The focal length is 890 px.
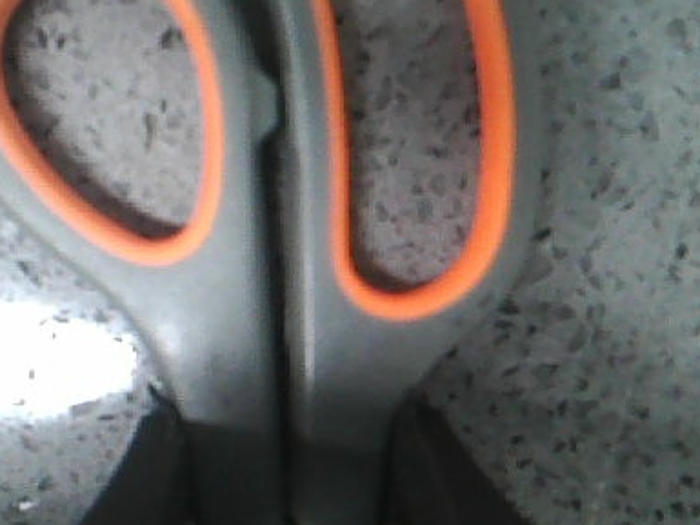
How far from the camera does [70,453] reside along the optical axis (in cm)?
12.5

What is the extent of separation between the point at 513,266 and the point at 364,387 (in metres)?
0.025

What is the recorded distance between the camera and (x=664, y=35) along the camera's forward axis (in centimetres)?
12.9

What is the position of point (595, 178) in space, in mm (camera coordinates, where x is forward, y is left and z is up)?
(129, -35, 12)

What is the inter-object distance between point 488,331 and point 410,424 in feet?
0.078

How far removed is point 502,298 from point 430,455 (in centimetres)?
2.7

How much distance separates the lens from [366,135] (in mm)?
124

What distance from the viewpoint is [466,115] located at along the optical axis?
0.413ft

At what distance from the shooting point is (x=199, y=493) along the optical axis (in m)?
0.107

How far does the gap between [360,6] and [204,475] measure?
0.066 metres

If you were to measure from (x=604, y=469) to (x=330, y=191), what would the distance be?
58 millimetres

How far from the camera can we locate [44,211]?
112mm

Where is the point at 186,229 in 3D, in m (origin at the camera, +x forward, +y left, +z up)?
(0.112, 0.021, 0.004)

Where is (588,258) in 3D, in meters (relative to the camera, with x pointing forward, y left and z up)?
(0.130, -0.034, 0.001)

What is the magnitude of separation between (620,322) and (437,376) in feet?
0.090

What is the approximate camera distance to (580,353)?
0.130 meters

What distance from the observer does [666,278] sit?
5.17 inches

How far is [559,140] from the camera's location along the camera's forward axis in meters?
0.128
